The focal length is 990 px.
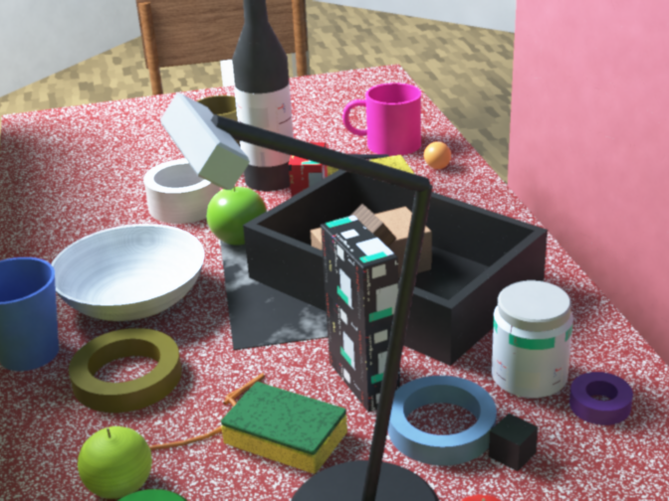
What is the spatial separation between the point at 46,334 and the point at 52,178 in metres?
0.470

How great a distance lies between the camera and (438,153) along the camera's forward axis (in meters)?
1.435

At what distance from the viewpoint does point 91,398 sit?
40.16 inches

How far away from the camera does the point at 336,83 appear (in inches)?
69.71

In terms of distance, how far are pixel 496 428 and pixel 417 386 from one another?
0.343 feet

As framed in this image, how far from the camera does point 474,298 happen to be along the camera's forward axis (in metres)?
1.052

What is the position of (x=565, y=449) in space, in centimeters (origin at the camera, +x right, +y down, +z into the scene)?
(22.2, 19.1, 94.0)

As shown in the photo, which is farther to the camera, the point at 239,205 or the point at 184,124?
the point at 239,205

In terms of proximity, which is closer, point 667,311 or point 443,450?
point 443,450

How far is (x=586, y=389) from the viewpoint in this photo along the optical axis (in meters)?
0.994

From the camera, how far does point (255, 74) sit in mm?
1332

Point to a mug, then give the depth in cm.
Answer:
[389,119], 147.5 cm

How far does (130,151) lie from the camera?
5.121 feet

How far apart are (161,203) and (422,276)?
1.248ft

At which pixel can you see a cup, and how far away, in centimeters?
[18,321], 104.8 centimeters

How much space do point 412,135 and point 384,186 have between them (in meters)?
0.248

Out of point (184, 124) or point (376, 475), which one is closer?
point (184, 124)

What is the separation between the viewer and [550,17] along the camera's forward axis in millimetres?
1718

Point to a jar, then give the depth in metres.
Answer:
[532, 339], 0.962 metres

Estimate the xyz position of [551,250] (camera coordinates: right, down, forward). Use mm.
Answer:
(276, -1, 1252)
